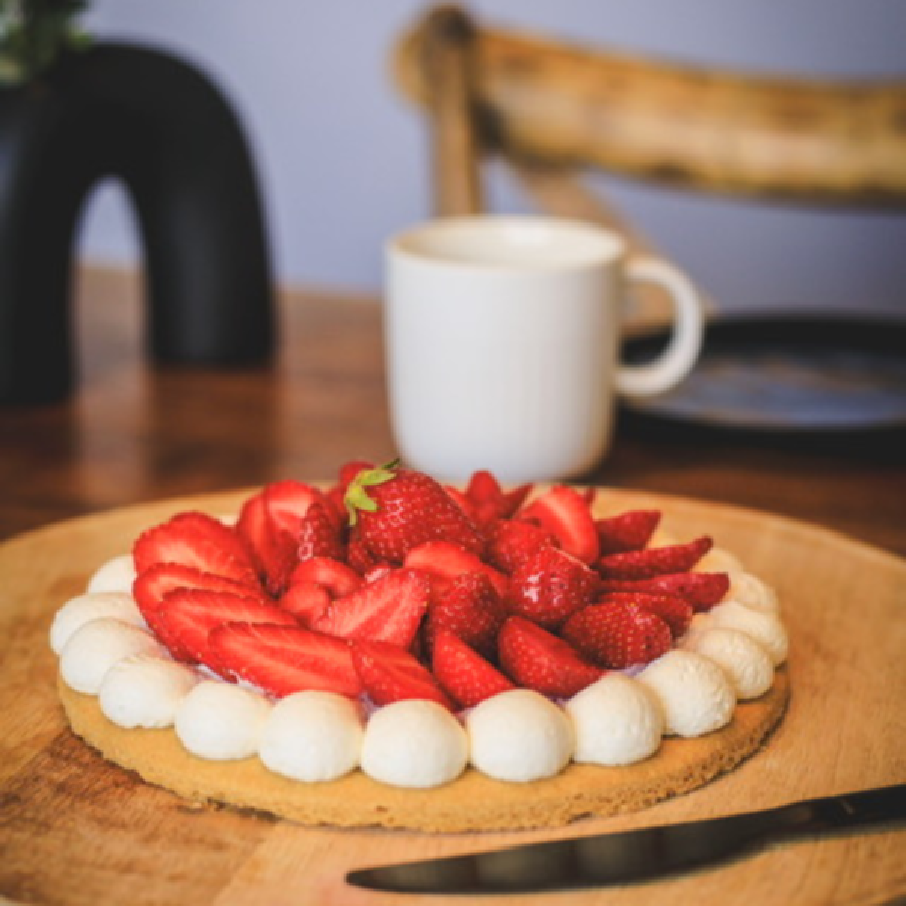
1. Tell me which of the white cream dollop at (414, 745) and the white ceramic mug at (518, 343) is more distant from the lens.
The white ceramic mug
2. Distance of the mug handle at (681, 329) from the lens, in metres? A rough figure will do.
Around 0.90 metres
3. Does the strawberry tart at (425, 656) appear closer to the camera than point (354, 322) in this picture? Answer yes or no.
Yes
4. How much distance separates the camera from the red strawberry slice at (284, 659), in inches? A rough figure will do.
Around 24 inches
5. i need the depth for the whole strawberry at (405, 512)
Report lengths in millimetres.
Around 659 millimetres
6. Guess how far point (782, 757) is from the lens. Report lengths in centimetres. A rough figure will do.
Around 62 centimetres
